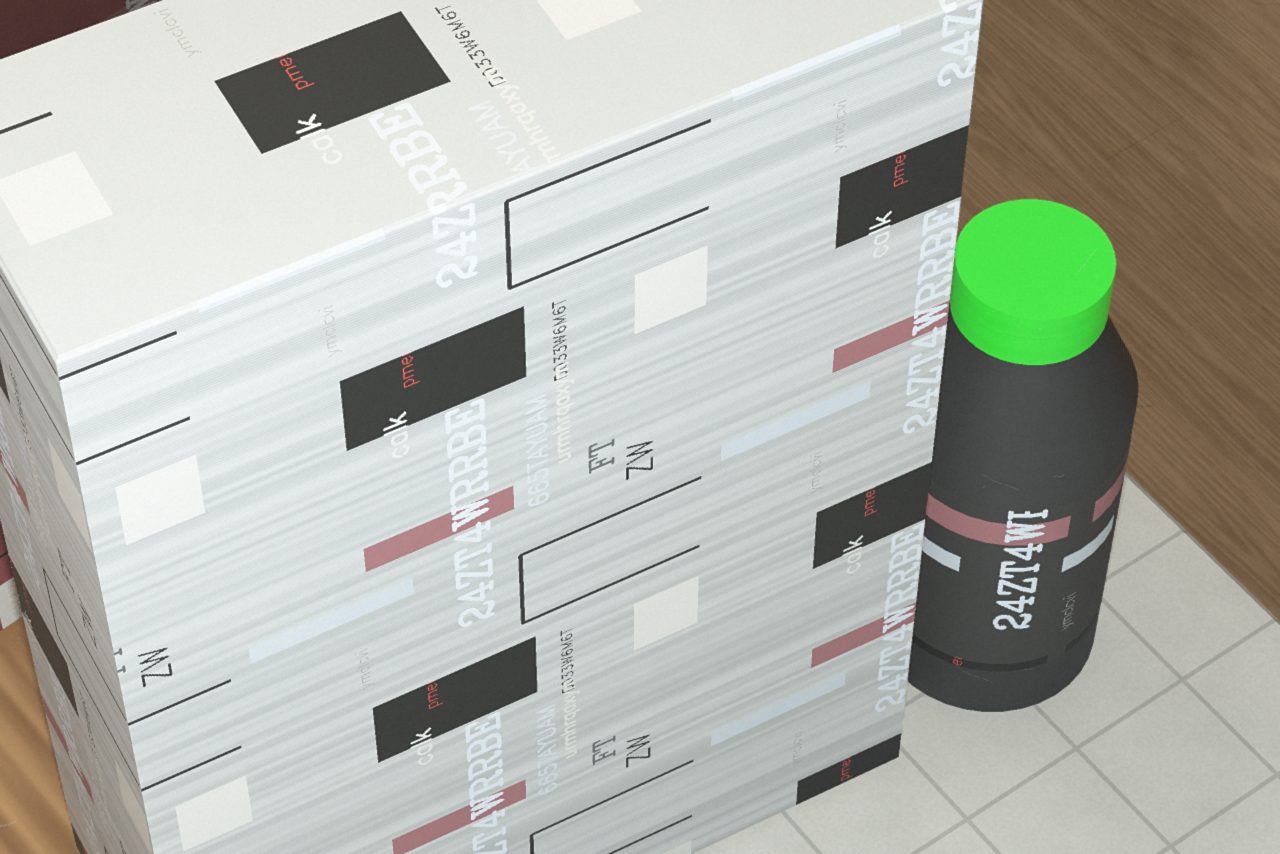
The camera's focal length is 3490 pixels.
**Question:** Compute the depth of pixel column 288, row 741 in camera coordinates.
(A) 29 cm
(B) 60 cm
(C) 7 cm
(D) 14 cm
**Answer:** (B)

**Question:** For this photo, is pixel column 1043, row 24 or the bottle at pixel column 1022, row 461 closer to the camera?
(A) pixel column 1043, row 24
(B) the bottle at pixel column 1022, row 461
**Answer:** (B)

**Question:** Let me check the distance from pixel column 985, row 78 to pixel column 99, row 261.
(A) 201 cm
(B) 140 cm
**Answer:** (B)

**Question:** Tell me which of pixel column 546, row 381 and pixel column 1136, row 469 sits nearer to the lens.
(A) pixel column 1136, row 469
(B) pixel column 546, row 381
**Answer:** (B)

